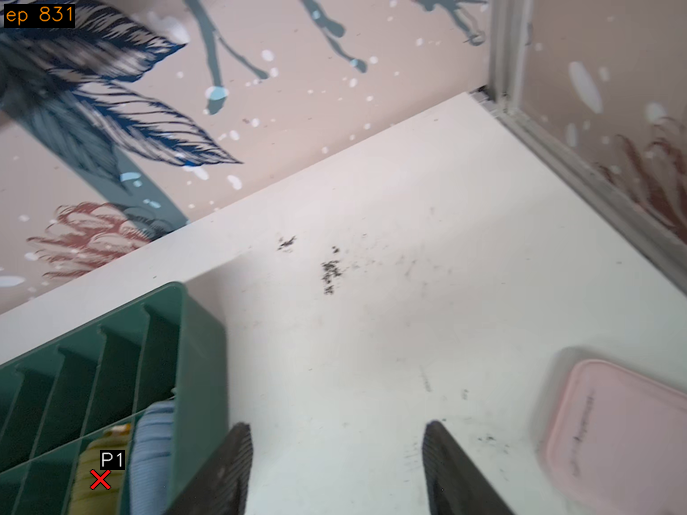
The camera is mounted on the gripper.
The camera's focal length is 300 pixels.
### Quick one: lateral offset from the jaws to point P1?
Left: 196 mm.

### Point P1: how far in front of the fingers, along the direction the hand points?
~89 mm.

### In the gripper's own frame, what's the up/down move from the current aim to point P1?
Down: 176 mm.

